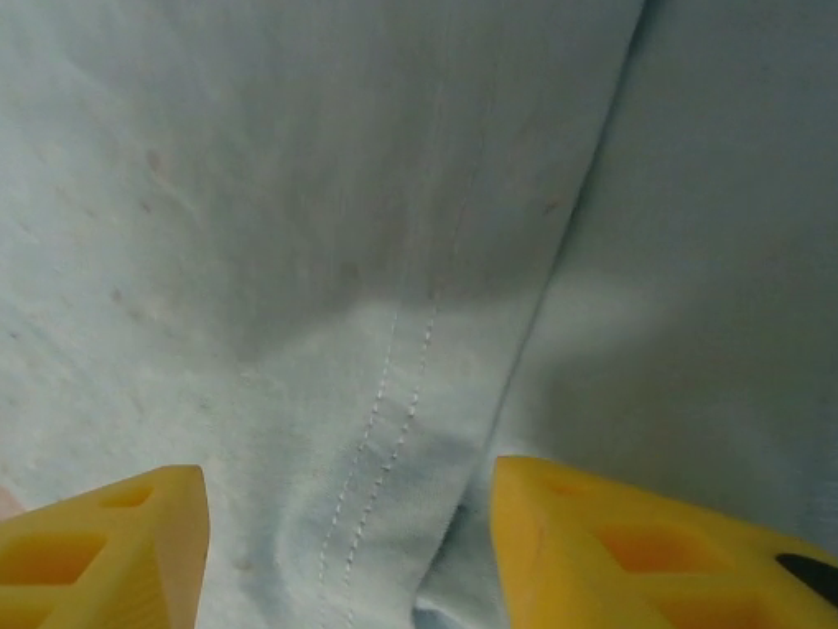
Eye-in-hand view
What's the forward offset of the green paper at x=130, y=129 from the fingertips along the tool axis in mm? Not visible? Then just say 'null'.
null

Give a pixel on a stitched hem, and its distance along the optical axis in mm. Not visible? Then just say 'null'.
x=389, y=412, 105 mm

